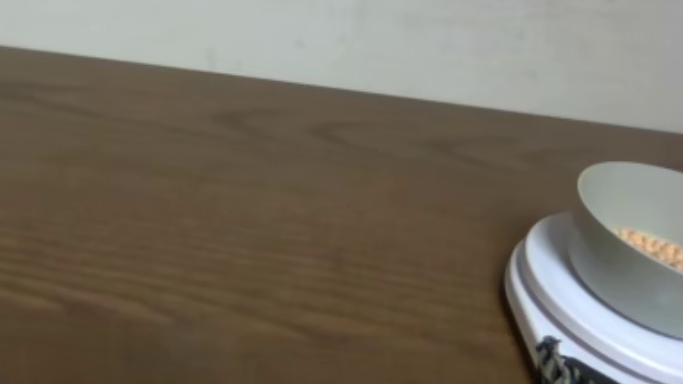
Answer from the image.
The spot at pixel 406,239 sits 41.7 cm from the camera.
The distance between the camera and the spot at pixel 129,54 comes out to 57.9 cm.
The z-distance from the camera to the spot at pixel 549,187 is 52.3 cm.
Between the spot at pixel 108,94 and the spot at pixel 454,298, the one lying at greater depth is the spot at pixel 108,94.
